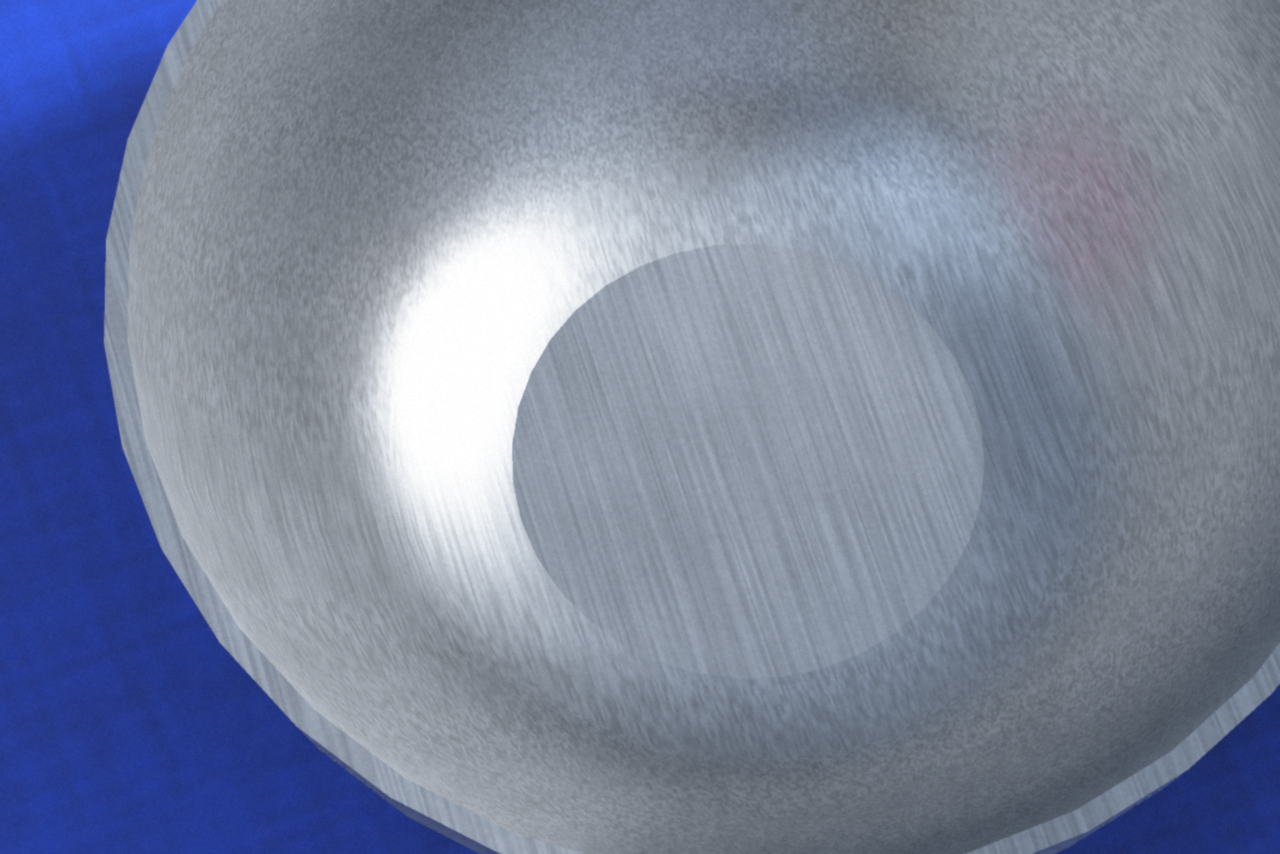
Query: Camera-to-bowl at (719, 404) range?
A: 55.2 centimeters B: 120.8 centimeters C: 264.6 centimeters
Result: A: 55.2 centimeters
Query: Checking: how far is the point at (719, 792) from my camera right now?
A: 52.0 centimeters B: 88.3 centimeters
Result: A: 52.0 centimeters
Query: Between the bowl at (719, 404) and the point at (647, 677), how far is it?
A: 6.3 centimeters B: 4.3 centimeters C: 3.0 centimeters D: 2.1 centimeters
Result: B: 4.3 centimeters
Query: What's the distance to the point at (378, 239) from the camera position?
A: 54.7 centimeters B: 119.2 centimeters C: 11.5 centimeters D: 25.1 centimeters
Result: A: 54.7 centimeters
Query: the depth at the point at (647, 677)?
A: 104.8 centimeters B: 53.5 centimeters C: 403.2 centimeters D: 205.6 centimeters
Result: B: 53.5 centimeters
